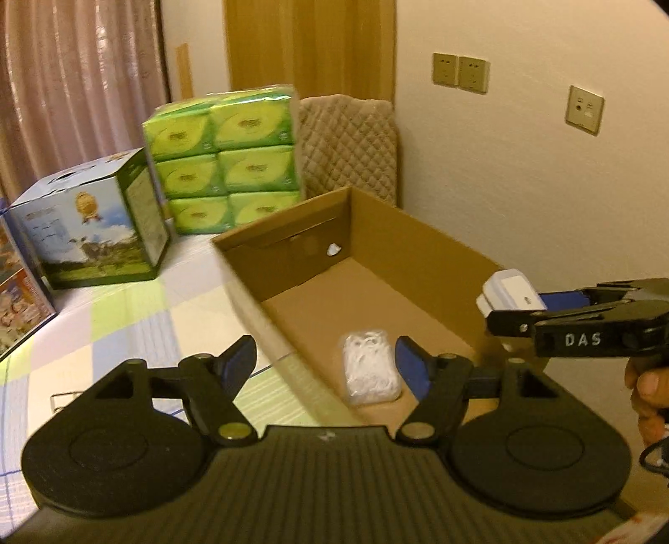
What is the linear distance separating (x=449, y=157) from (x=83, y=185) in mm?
848

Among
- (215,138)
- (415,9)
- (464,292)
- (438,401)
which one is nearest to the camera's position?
(438,401)

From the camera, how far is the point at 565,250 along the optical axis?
612 mm

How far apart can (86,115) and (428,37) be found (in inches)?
51.26

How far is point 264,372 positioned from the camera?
35.3 cm

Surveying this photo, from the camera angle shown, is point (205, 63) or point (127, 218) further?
point (205, 63)

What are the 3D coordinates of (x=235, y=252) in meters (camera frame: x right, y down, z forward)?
(-0.119, -0.023, 0.363)

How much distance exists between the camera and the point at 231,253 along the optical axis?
362 millimetres

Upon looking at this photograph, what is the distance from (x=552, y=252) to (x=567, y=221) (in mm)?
95

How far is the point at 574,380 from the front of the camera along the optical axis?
0.645m

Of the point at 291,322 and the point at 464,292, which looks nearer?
the point at 464,292

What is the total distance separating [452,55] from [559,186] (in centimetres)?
41.8

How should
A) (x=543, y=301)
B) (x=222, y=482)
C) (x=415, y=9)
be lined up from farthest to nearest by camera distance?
1. (x=415, y=9)
2. (x=543, y=301)
3. (x=222, y=482)

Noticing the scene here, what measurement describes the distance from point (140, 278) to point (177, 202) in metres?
0.158

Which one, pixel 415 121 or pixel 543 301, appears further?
pixel 415 121

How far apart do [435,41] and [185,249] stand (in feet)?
2.597

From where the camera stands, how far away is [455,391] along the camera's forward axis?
78mm

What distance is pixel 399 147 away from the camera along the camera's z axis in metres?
0.912

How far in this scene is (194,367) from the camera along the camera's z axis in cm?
8.9

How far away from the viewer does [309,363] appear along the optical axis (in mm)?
361

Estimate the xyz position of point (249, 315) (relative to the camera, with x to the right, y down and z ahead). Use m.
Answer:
(-0.086, 0.045, 0.308)

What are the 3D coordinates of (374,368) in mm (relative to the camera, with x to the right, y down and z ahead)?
(43, 104, 326)

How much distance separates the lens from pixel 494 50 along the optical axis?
52.4 cm
